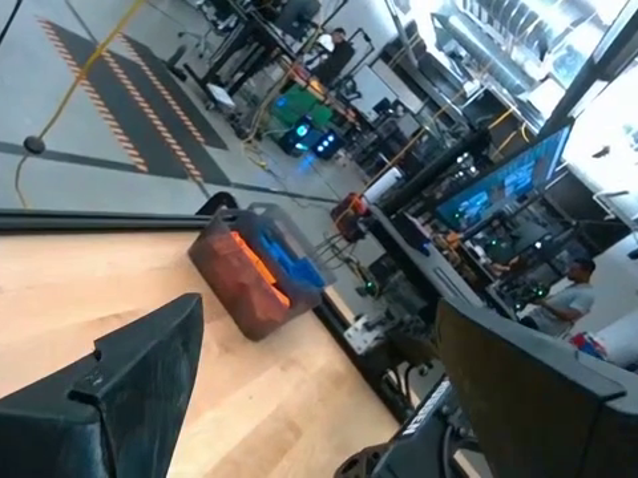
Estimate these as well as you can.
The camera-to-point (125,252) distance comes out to 0.53 metres.
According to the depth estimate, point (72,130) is 2.10 metres from the camera.
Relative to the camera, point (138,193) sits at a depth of 2.19 metres.
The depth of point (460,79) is 4.92 metres.
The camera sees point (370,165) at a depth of 5.26 metres.
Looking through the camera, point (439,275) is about 1.40 metres away.
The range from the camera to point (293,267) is 0.81 metres.
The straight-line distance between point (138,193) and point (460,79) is 4.00 metres.
